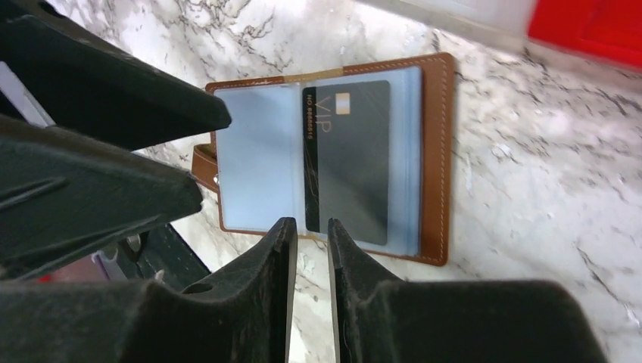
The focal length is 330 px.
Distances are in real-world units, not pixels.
As the crow flies, the spot at pixel (58, 82) to the spot at pixel (586, 224) is 9 inches.
As the crow flies, the spot at pixel (543, 32) to the spot at pixel (435, 29) is 2 inches.
As the crow flies, the spot at pixel (306, 252) to the spot at pixel (472, 68) is 6 inches.
